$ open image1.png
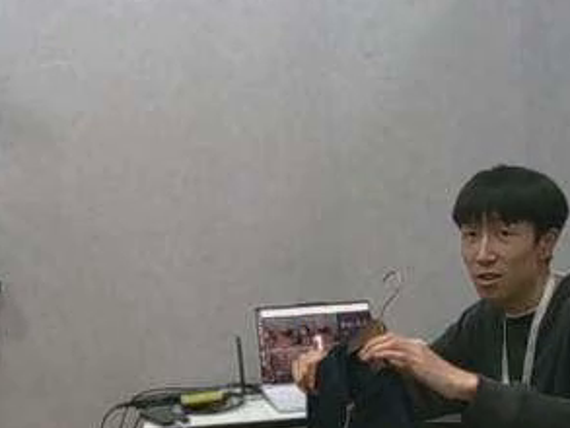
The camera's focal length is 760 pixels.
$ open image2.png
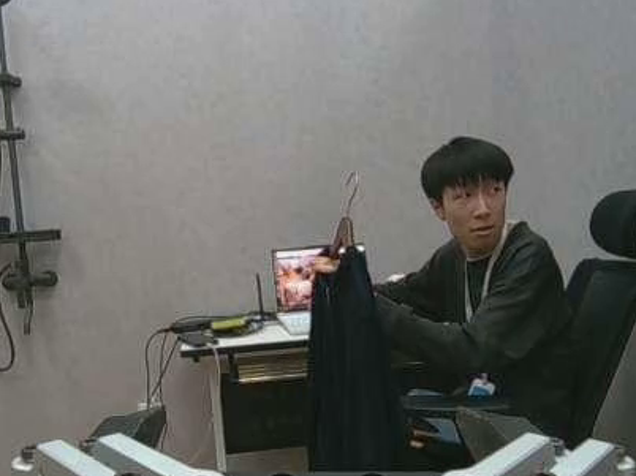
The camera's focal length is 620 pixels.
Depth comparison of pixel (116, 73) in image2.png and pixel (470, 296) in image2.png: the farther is pixel (116, 73) in image2.png.
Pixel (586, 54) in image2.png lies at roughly 189 centimetres from the camera.
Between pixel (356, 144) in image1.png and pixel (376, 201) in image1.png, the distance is 19 centimetres.
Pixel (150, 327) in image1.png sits 232 centimetres from the camera.
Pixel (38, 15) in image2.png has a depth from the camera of 220 centimetres.
